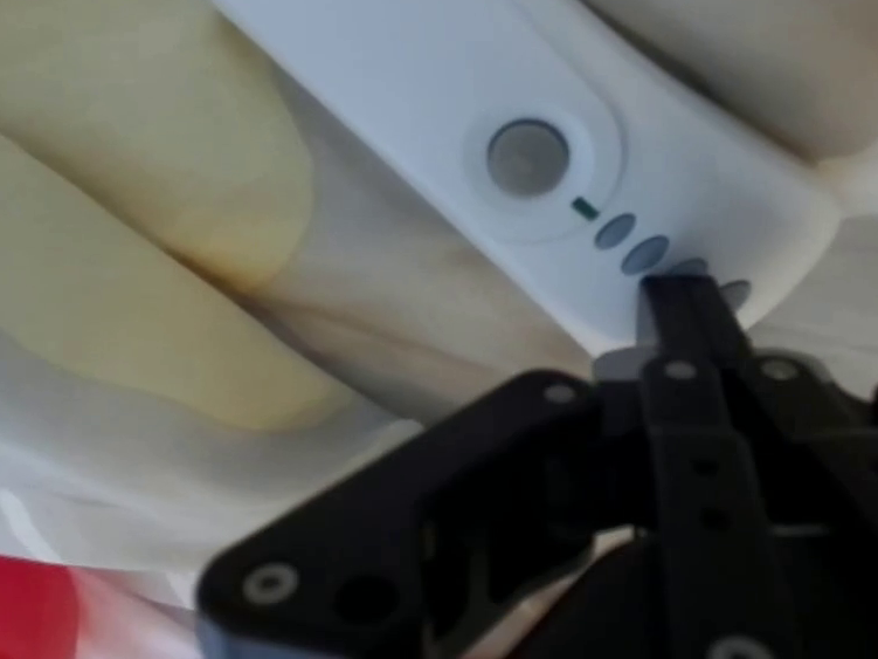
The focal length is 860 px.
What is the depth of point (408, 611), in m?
0.086
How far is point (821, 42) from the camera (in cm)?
15.5
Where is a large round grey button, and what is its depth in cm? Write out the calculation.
Pixel: (529, 157)
Edge pixels: (486, 159), (568, 159)
Size in pixels = 568 − 486 = 82 px
Physical size ≈ 1.5 cm
Distance = focal length × physical size / size in pixels = 860 × 1.5 / 82 = 15.7 cm
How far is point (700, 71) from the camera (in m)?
0.163
